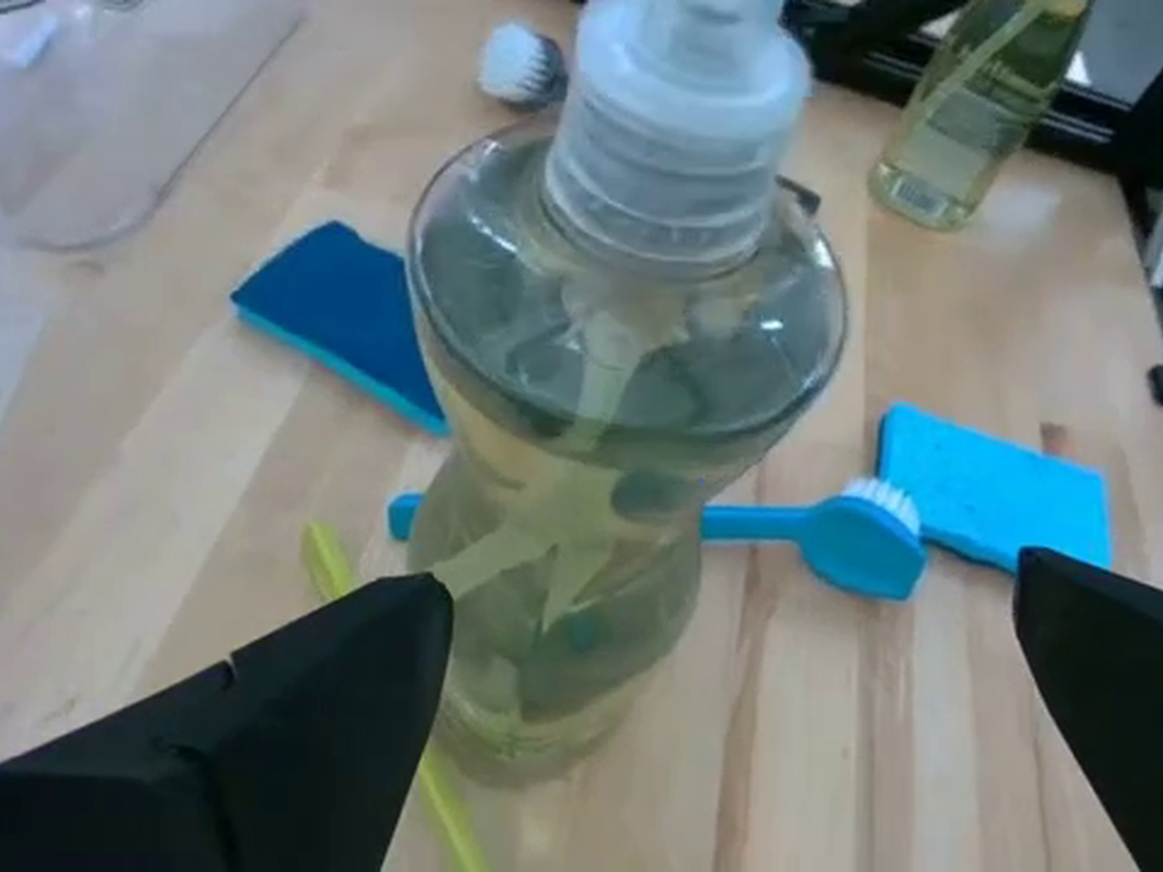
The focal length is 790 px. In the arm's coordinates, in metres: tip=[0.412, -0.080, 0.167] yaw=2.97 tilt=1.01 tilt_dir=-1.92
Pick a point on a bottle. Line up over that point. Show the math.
Bottle: pixel (626, 412)
Going straight down, the gripper lands at: (547, 821)
Error right in the image ≈ -0.018 m, ignoring height (the point only appears right of the landing spot because of the viewpoint)
Error up in the image ≈ 0.013 m
Image right, in the arm's axes = (cos(yaw), sin(yaw)) = (cos(2.97), sin(2.97)) = (-0.985, 0.171)
Image up, in the arm's axes = (-sin(yaw), cos(yaw)) = (-0.171, -0.985)
Move = error right · image right + error up · image up = -0.018 · (-0.985, 0.171) + 0.013 · (-0.171, -0.985) = (0.016, -0.016) m
New position = tip + move = (0.412, -0.080) + (0.016, -0.016) = (0.428, -0.096) m
Distance to move = √(0.016² + (-0.016)²) = 0.023 m
Lined up before the move (within 0.02 m)? 0.023 ≥ 0.02, so no
